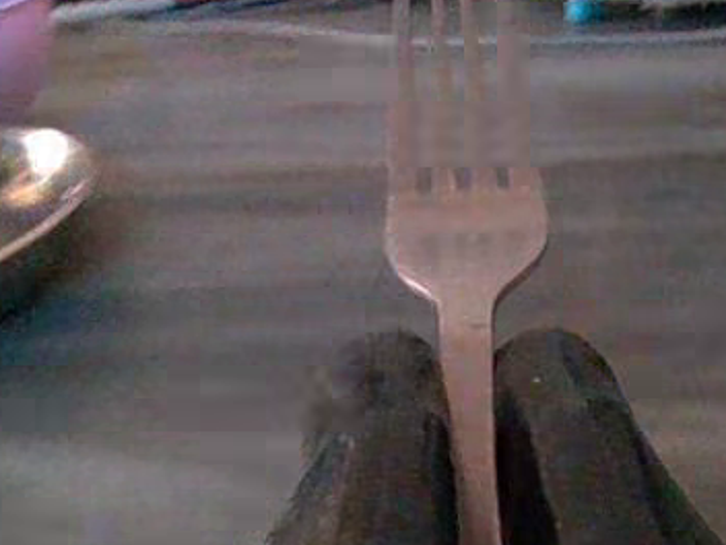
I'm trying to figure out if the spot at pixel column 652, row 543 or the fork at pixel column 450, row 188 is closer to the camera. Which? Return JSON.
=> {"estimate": "spot at pixel column 652, row 543"}
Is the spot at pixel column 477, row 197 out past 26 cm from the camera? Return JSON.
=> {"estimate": false}
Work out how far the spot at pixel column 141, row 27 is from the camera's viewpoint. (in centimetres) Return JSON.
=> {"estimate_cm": 53.6}
